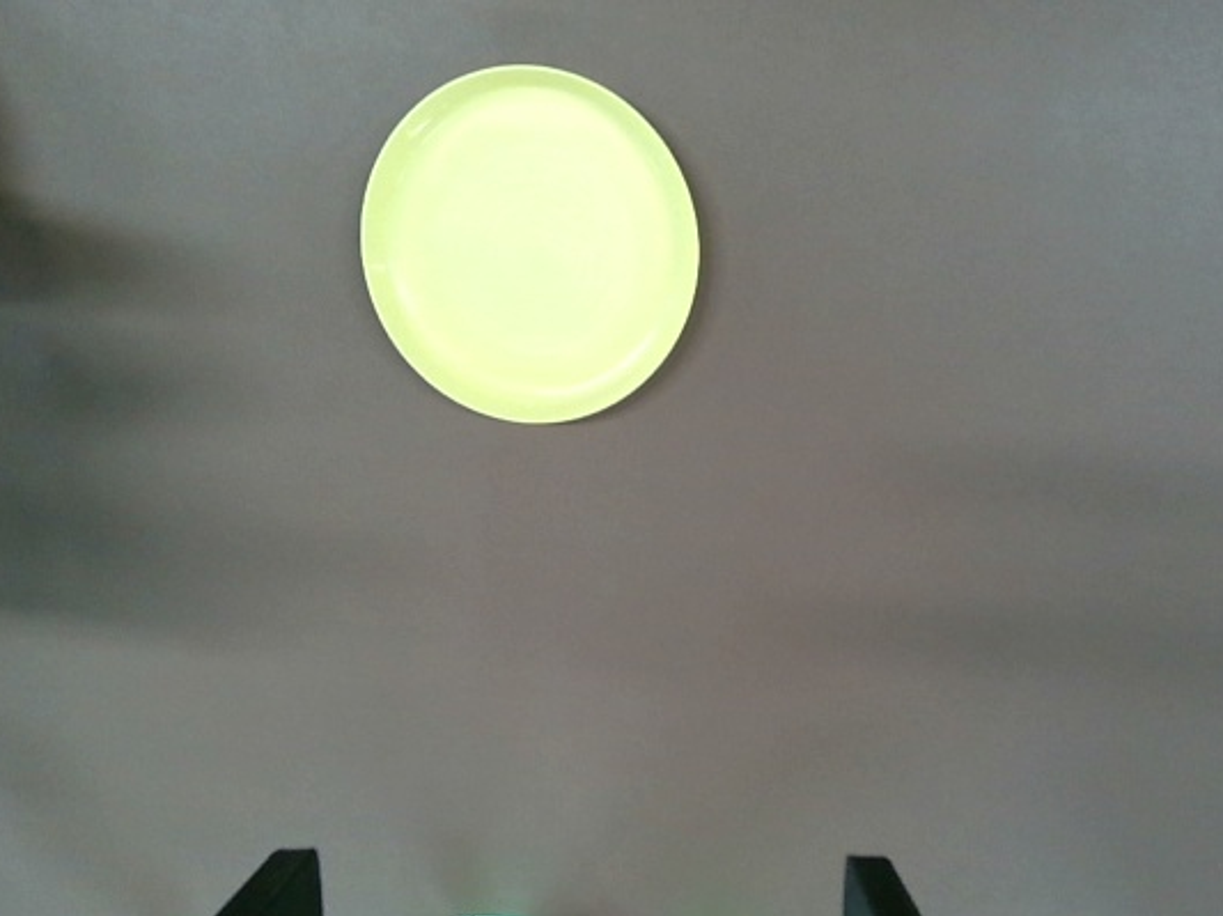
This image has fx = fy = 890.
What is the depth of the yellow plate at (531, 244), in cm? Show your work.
True size ≈ 18.6 cm
Edge pixels: (404, 119), (656, 370)
Apparent size = √((656 − 404)² + (370 − 119)²) = 356 px
Distance = focal length × true size / apparent size = 890 × 18.6 / 356 = 46.5 cm
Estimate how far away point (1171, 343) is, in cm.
48.9
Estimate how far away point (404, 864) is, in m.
0.66
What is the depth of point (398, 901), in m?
0.67
